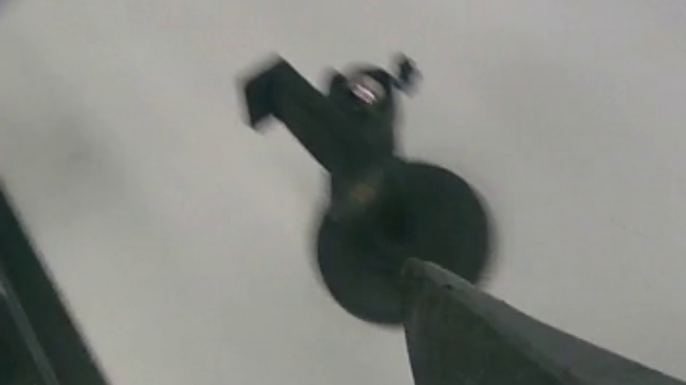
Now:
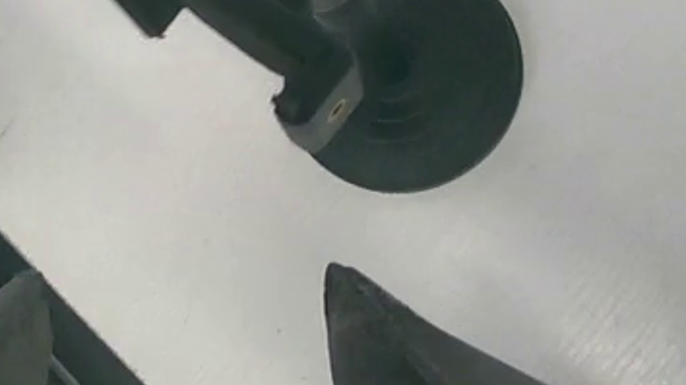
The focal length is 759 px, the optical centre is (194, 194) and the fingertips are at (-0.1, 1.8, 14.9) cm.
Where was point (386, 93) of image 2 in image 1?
[386, 245]
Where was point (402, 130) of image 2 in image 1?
[391, 274]
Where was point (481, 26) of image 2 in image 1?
[466, 214]
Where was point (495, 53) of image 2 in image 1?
[473, 235]
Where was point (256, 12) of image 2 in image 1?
[332, 122]
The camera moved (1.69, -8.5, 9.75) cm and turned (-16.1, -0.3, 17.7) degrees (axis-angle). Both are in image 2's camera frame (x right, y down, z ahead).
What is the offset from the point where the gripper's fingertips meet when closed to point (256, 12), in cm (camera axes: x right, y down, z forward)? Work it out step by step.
Same point in image 1: (332, 122)
Lens distortion: small
Corrected for the turn = (332, 122) rotated by (16.1, 0.3, -17.7) degrees = (282, -146)
Parallax in y = -146 − 12 = -158 px
Pixels from centre = -146 − 194 = -340 px
Depth = (focal length × move down − pixels from centre × move ahead) / parallax = (759 × (-8.5) − (-340) × 9.75) / (-158) = (-6451.5 − (-3315)) / (-158) = -3136.5 / (-158) = 19.9 cm
Right of the camera = (x − centre x) × depth / focal length = (256 − 194) × 19.9 / 759 = 1.6 cm
Down from the camera = (y − centre y) × depth / focal length = (12 − 194) × 19.9 / 759 = -4.8 cm
From the fingertips = (right, down, depth) − fingertips = (1.6, -4.8, 19.9) − (-0.1, 1.8, 14.9) = (1.7, -6.6, 5.0) cm
Between the fingers? no
